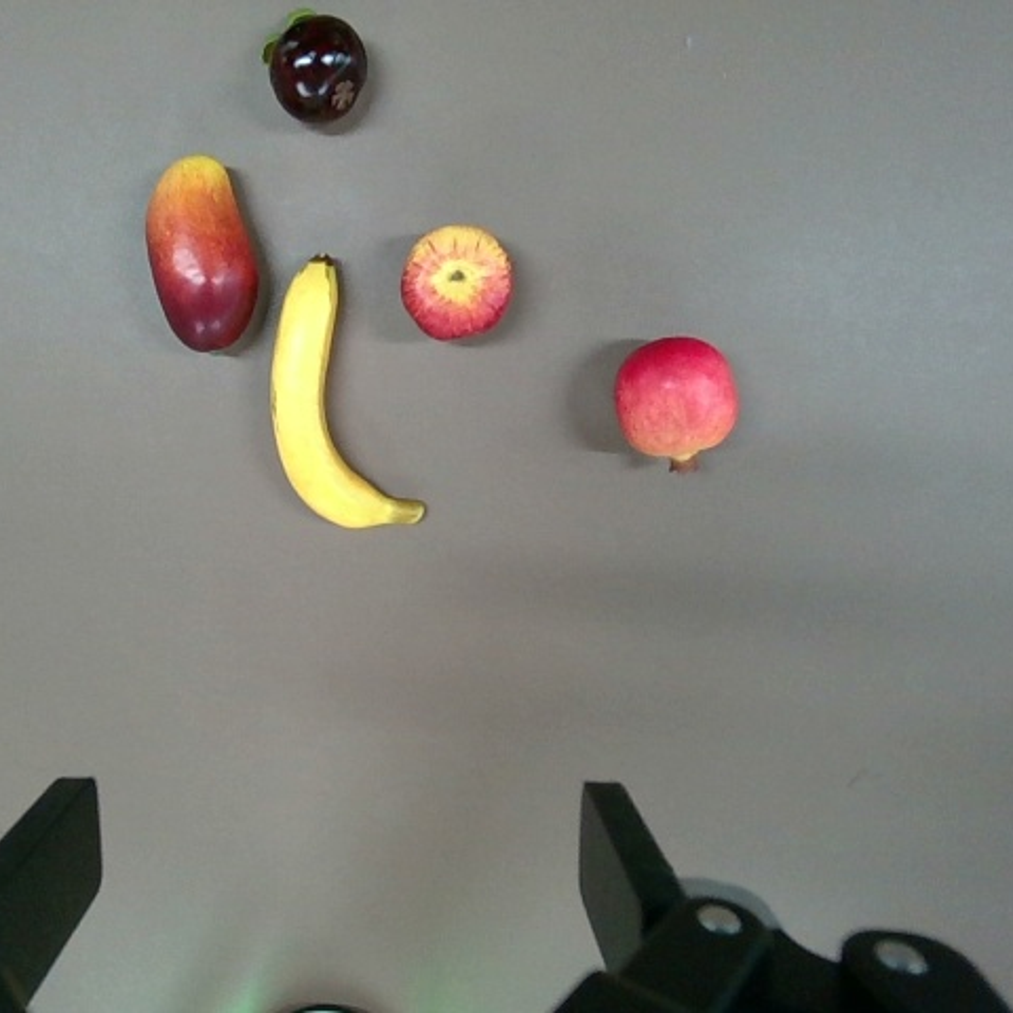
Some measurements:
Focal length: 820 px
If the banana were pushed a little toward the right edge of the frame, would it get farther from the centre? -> No
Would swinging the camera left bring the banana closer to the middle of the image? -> Yes
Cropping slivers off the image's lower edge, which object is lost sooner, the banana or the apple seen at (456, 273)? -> The banana
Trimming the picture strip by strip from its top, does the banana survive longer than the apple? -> Yes
